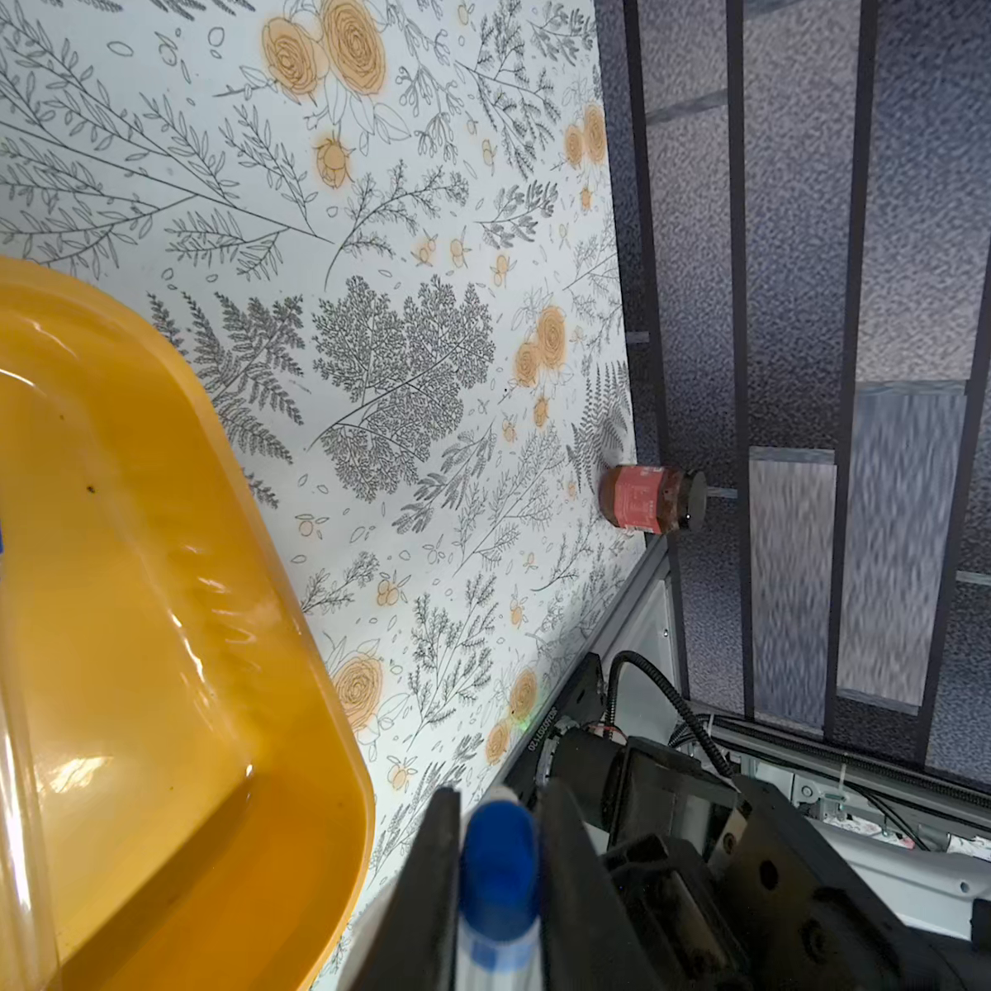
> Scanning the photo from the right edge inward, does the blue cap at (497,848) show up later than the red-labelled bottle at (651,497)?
yes
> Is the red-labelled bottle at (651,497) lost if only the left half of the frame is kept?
yes
